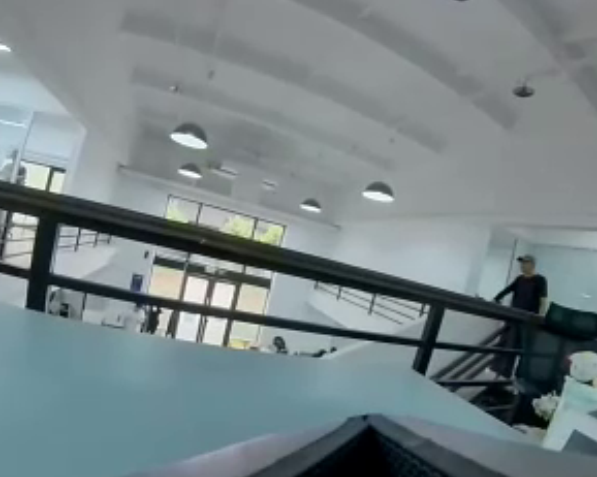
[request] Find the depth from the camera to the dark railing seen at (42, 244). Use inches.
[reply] 29in
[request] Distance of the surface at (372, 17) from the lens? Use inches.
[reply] 127in
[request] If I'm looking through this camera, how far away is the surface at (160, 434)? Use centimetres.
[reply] 33cm
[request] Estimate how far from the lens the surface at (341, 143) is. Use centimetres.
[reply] 614cm
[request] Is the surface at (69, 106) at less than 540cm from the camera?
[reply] Yes
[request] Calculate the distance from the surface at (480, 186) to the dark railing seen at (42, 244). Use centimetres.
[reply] 563cm
